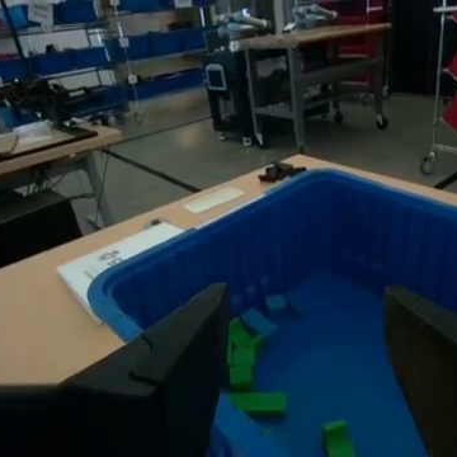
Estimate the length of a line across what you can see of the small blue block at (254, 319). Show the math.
Real span ~ 5.4 cm
Edges: (245, 312), (271, 333)
Span in pixels = sqrt((271 - 245)**2 + (333 - 312)**2) = 33 px
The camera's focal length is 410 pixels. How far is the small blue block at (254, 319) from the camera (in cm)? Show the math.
Distance from the camera = focal length * real span / span in pixels = 410 * 5.4 / 33 = 67.1 cm
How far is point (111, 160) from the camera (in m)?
4.138
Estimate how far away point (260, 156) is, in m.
3.771
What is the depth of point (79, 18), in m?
5.132
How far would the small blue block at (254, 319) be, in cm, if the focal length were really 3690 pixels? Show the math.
Distance from the camera = focal length * real span / span in pixels = 3690 * 5.4 / 33 = 603.8 cm
